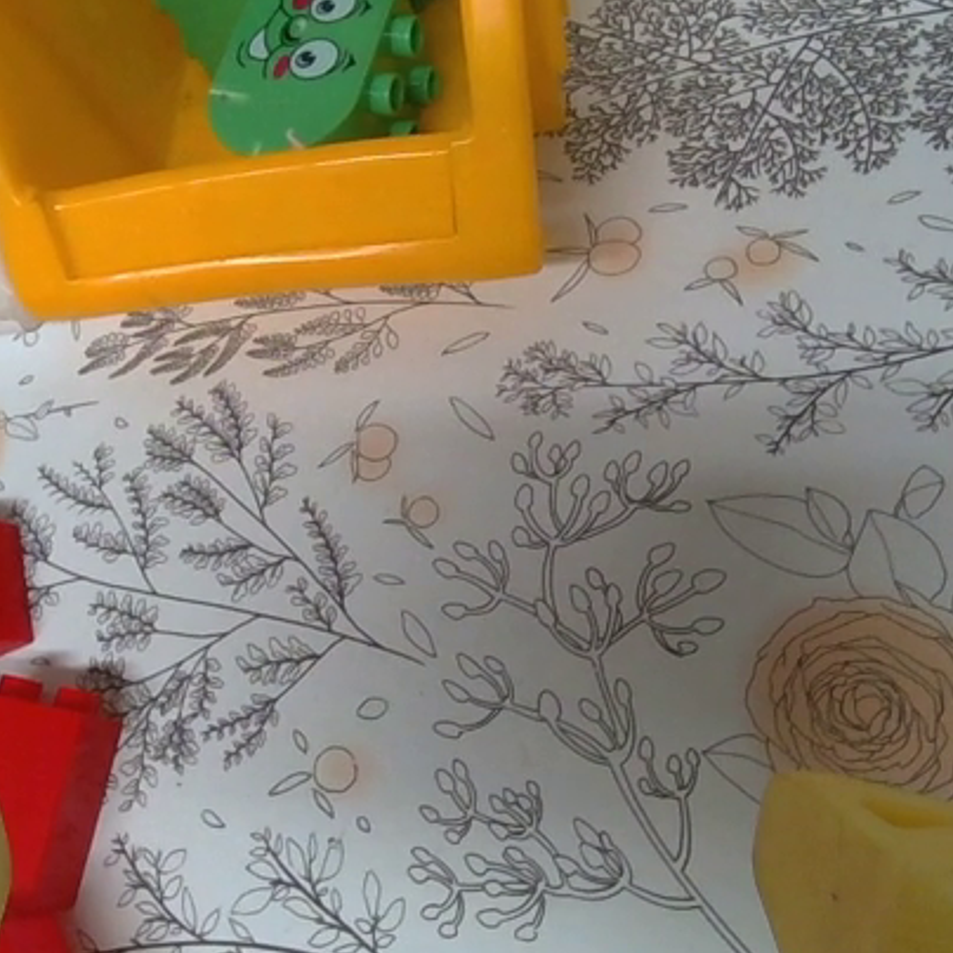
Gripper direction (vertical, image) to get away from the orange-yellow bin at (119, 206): down.
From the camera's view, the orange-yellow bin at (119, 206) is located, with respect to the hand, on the left.
